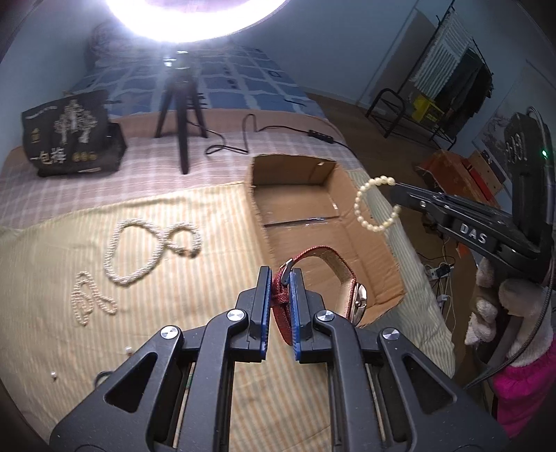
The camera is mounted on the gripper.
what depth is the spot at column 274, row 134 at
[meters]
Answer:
Approximately 0.47 m.
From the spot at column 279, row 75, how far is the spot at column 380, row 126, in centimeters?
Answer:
Approximately 133 cm.
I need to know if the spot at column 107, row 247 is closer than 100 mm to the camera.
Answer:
No.
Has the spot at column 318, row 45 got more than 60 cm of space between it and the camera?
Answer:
Yes.
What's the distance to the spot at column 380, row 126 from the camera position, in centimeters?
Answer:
Approximately 173 cm.
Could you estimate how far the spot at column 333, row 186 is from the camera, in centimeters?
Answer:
Approximately 38 cm.
